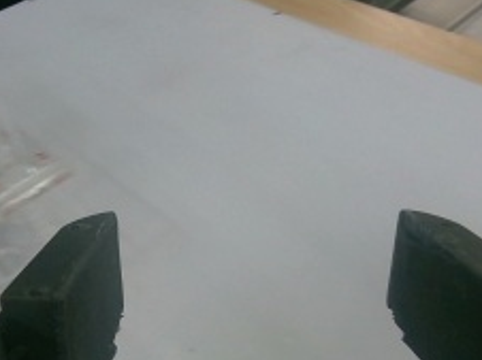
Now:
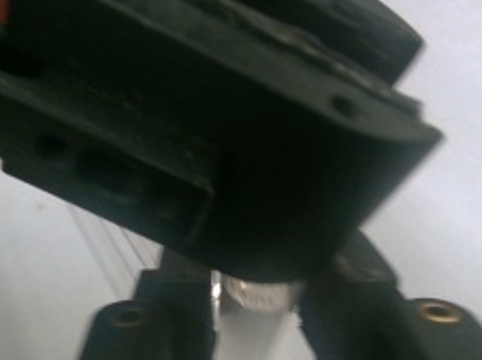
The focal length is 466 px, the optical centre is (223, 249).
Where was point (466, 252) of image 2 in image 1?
[225, 231]
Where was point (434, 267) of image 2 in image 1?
[197, 250]
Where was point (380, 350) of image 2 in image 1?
on the gripper
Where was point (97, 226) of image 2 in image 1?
out of view
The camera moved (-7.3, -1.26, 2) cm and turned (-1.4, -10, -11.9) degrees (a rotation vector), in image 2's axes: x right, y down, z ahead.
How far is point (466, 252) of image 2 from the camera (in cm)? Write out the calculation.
Same point in image 1: (225, 231)
Lens distortion: small
With the camera's turn undone = (225, 231) rotated by (1.4, 10, 11.9) degrees = (312, 229)
Disparity in x = 312 - 466 = -154 px
Pixels from centre = 312 - 223 = 89 px
Depth = (focal length * move right - pixels from centre * move ahead) / disparity = (466 * (-7.3) - 89 * 2) / (-154) = (-3401.8 - 178) / (-154) = -3579.8 / (-154) = 23.2 cm
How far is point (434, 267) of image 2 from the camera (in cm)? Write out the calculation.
Same point in image 1: (197, 250)
Lens distortion: small
With the camera's turn undone = (197, 250) rotated by (1.4, 10, 11.9) degrees = (280, 242)
Disparity in x = 280 - 434 = -154 px
Pixels from centre = 280 - 223 = 57 px
Depth = (focal length * move right - pixels from centre * move ahead) / disparity = (466 * (-7.3) - 57 * 2) / (-154) = (-3401.8 - 114) / (-154) = -3515.8 / (-154) = 22.8 cm
